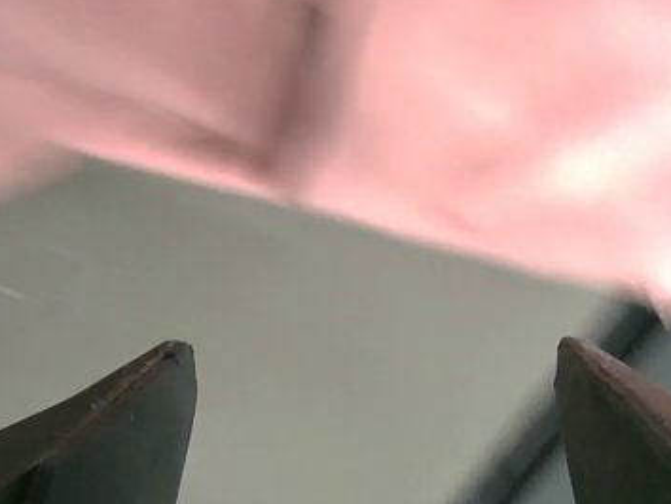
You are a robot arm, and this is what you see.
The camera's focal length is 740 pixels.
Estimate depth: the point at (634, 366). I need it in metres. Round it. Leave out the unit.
0.34
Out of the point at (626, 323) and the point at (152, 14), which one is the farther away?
point at (626, 323)
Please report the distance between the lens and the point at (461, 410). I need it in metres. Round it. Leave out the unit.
0.31
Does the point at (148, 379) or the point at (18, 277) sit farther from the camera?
point at (18, 277)
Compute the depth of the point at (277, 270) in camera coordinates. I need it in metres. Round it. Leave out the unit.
0.24
